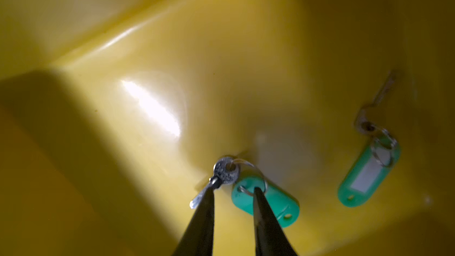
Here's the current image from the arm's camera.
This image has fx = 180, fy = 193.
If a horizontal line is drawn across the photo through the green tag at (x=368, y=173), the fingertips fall below it.
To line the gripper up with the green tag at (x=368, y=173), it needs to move 9 centimeters to the right.
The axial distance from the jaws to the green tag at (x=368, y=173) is 2 centimeters.
